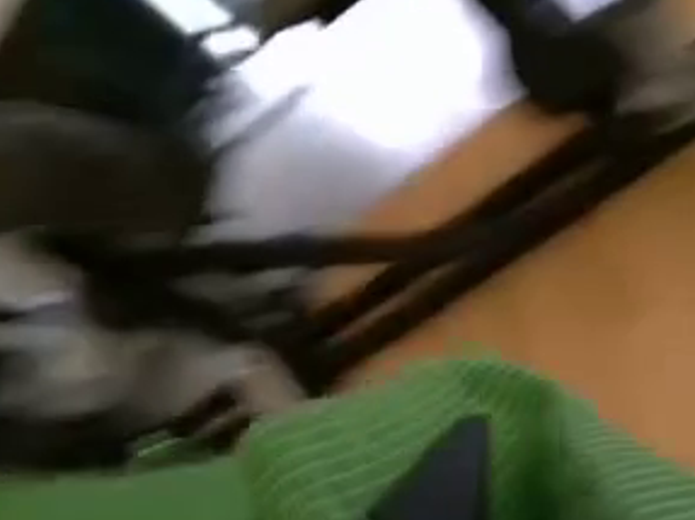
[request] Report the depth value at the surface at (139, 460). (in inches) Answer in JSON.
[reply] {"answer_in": 33.6}
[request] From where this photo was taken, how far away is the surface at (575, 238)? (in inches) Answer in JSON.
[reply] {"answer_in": 24.6}
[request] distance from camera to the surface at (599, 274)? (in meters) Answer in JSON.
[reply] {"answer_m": 0.586}
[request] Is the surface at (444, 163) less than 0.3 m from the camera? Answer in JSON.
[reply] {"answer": false}
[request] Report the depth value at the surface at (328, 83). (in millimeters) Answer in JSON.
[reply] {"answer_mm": 2745}
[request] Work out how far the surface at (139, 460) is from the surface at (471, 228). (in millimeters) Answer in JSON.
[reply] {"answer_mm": 447}
